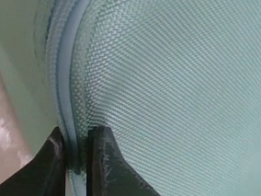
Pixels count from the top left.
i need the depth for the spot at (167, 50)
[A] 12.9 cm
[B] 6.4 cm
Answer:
[A]
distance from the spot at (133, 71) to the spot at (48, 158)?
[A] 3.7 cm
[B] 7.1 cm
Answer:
[A]
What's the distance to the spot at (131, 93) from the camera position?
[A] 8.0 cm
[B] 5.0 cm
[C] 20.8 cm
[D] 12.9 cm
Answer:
[D]
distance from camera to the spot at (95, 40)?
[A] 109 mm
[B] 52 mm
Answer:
[A]
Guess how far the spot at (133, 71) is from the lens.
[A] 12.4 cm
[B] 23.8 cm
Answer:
[A]
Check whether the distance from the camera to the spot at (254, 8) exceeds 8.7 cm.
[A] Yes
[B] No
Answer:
[A]
